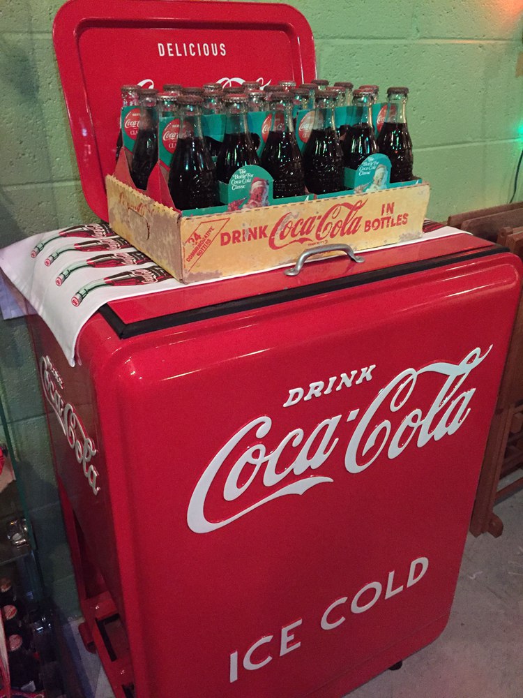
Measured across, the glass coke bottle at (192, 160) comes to 0.06 m.
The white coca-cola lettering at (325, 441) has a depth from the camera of 1.27 m.
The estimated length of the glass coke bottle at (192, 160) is 0.17 m.
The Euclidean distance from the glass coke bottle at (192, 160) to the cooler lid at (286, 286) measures 0.23 m.
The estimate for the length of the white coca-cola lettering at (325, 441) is 0.52 m.
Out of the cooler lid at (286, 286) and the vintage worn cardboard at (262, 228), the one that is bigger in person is the cooler lid.
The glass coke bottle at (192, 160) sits 1.24 m from the camera.
